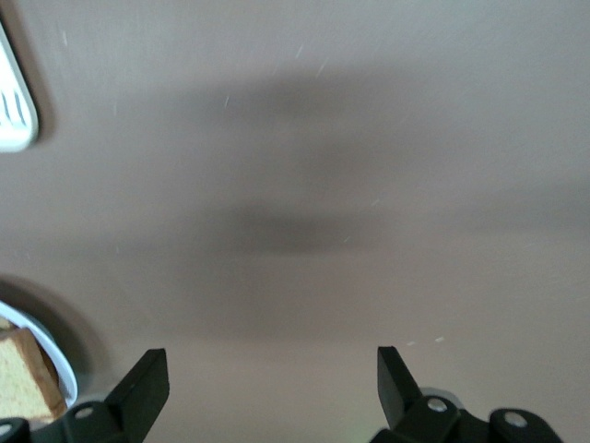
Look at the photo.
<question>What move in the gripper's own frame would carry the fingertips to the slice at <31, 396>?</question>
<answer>Left 0.316m, down 0.186m, forward 0.258m</answer>
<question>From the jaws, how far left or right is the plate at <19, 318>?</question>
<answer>Left 0.299m</answer>
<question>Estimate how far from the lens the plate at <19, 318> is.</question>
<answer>0.397m</answer>
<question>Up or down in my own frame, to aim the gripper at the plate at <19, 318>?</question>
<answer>Down</answer>
